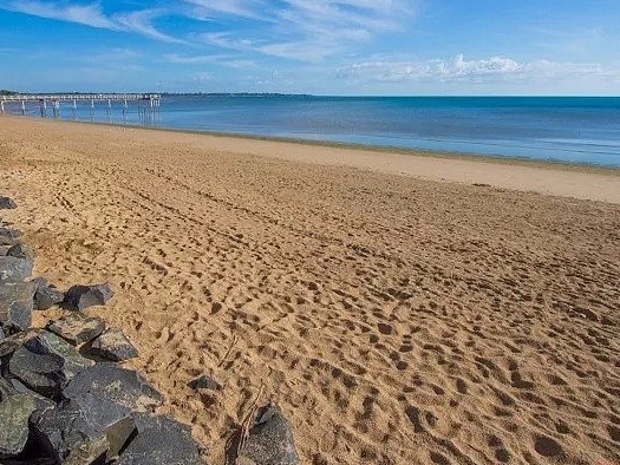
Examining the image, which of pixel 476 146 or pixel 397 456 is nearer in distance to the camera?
pixel 397 456

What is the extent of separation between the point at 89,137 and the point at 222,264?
79.1 feet

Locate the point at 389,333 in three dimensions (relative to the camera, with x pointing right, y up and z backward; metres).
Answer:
(0.82, -1.07, -5.15)

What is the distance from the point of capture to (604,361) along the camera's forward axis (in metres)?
4.93

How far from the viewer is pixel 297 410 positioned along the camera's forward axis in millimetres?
3846

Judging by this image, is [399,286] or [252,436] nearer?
[252,436]

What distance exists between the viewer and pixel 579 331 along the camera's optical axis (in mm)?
5530

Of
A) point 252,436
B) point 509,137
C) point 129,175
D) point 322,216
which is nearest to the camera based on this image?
point 252,436

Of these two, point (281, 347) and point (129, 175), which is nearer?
point (281, 347)

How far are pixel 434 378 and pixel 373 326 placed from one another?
1.01 m

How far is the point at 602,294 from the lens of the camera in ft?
21.7

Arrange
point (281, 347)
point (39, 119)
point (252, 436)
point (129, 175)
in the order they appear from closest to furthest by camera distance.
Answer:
point (252, 436) → point (281, 347) → point (129, 175) → point (39, 119)

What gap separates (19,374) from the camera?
10.6 feet

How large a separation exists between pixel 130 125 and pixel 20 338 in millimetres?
44961

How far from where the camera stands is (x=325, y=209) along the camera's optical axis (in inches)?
416

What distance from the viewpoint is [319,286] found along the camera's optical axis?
20.5 ft

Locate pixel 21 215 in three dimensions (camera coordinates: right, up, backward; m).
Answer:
(-5.44, 0.32, -8.22)

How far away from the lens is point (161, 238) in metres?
7.65

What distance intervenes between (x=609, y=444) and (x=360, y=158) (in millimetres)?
18660

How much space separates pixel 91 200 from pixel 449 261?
7.49 m

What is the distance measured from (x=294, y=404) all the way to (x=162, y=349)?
143cm

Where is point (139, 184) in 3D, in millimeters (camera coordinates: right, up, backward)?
(-4636, 1300, -12132)

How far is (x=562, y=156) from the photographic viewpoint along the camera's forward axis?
24.6m
